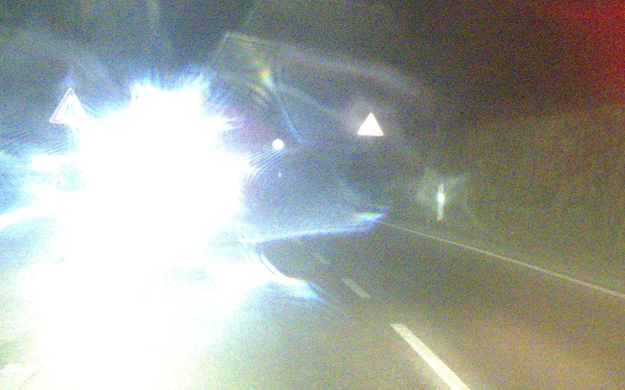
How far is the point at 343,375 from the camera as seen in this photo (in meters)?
11.6

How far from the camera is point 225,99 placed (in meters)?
32.0

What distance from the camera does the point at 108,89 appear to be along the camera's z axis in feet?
104

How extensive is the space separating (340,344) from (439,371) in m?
1.51

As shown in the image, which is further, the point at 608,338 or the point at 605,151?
the point at 605,151

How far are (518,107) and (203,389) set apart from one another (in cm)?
3924

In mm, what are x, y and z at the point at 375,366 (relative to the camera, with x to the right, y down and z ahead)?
(483, 1314, 11816)

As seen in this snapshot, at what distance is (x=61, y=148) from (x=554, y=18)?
17.1 m

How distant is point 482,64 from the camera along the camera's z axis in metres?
52.7

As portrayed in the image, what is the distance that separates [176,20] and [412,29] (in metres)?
19.4

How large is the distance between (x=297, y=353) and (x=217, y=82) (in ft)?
63.8

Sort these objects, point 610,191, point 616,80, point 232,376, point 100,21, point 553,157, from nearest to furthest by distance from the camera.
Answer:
point 232,376
point 610,191
point 553,157
point 100,21
point 616,80

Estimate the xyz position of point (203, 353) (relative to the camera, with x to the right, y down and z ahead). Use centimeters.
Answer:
(-90, 130, 1267)

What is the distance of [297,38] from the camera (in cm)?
5014

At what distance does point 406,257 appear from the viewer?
50353mm

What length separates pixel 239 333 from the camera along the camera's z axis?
13.7 m

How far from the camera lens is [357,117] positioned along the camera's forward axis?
5039 cm

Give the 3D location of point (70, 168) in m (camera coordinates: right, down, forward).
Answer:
(-5.00, -0.54, 31.71)

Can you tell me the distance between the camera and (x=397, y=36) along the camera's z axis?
1973 inches

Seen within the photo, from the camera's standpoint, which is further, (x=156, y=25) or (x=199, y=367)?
(x=156, y=25)

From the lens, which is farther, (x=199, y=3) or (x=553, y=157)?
(x=199, y=3)

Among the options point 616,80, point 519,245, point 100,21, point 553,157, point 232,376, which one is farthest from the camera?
point 616,80

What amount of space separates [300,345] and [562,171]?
1614 centimetres
